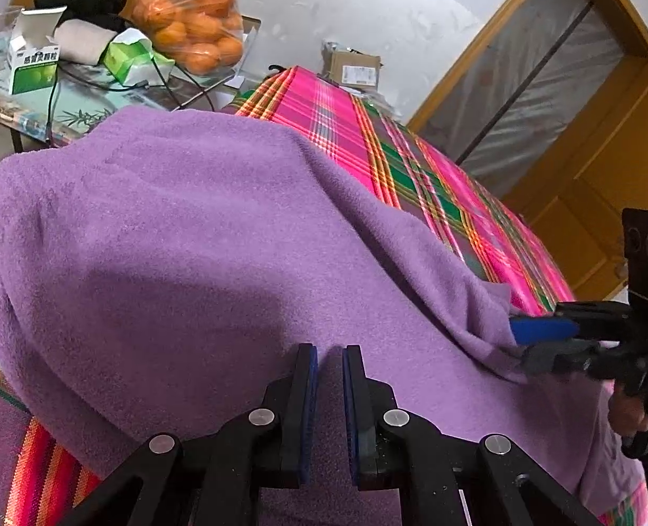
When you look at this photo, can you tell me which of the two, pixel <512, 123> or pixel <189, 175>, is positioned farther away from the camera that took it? Pixel <512, 123>
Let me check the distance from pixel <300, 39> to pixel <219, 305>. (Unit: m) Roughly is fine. 1.40 meters
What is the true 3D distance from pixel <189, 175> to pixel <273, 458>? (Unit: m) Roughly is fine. 0.12 meters
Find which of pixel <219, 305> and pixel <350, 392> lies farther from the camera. Pixel <219, 305>
